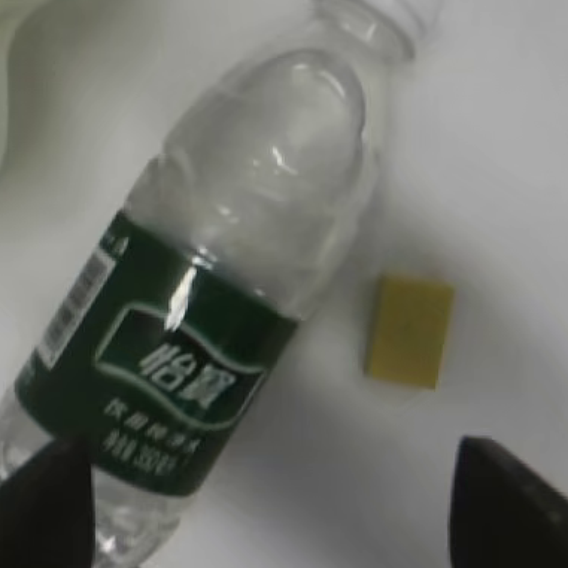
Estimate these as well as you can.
The bottle at (210, 276) sits 6.8 centimeters from the gripper's fingertips.
